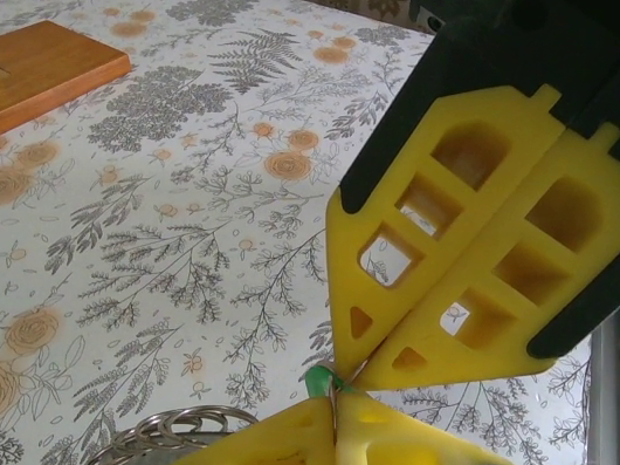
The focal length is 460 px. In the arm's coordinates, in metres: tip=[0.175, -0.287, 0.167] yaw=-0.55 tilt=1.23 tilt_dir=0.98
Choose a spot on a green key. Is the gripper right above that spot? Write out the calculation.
Green key: at (322, 380)
Spot straight below the gripper: below the picture
Error right in the picture ≈ -0.003 m
Error up in the picture ≈ 0.007 m
Picture right, in the arm's axes = (cos(yaw), sin(yaw)) = (cos(-0.55), sin(-0.55)) = (0.853, -0.523)
Picture up, in the arm's axes = (-sin(yaw), cos(yaw)) = (0.523, 0.853)
Move = error right * picture right + error up * picture up = -0.003 * (0.853, -0.523) + 0.007 * (0.523, 0.853) = (0.001, 0.008) m
Goal = tip + move = (0.175, -0.287) + (0.001, 0.008) = (0.176, -0.279) m
Length of the move = sqrt(0.001^2 + 0.008^2) = 0.008 m
Lined up (within 0.02 m)? 0.008 < 0.02, so yes
